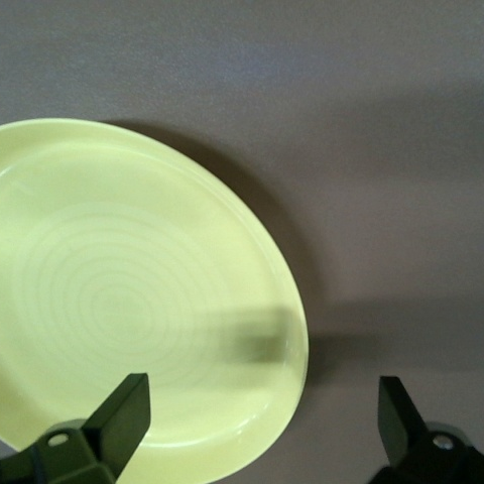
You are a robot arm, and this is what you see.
What forward distance along the gripper's pointing direction separates the fingertips from the yellow plate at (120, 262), in metres?
Roughly 0.016 m.
Determine the left-right offset of the yellow plate from the fingertips. Answer in metres.
0.066 m left.
As viewed from the wrist camera, by how much is the yellow plate above or below the gripper's line, in metres?
0.050 m up.
